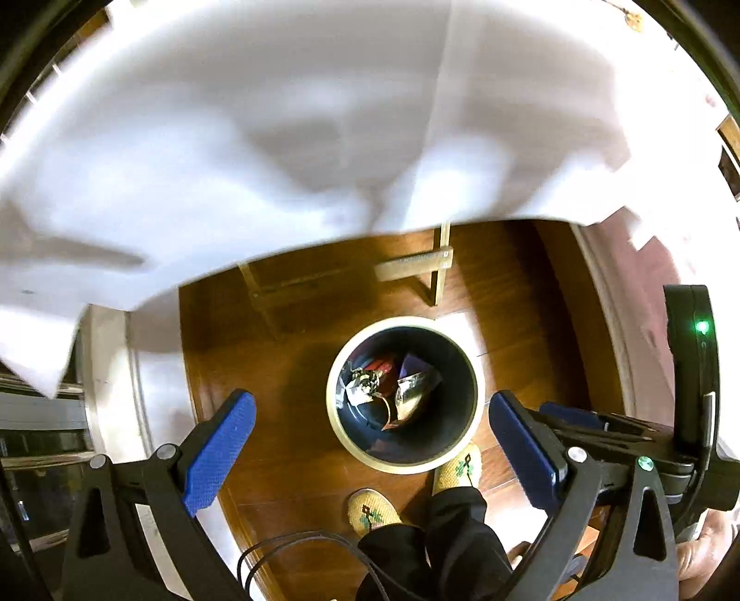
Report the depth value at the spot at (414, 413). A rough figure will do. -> 56 centimetres
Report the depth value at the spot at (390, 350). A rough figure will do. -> 57 centimetres
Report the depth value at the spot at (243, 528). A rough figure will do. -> 53 centimetres
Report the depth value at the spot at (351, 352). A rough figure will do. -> 43 centimetres
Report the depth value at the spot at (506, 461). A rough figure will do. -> 61 centimetres
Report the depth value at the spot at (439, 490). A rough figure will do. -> 55 centimetres
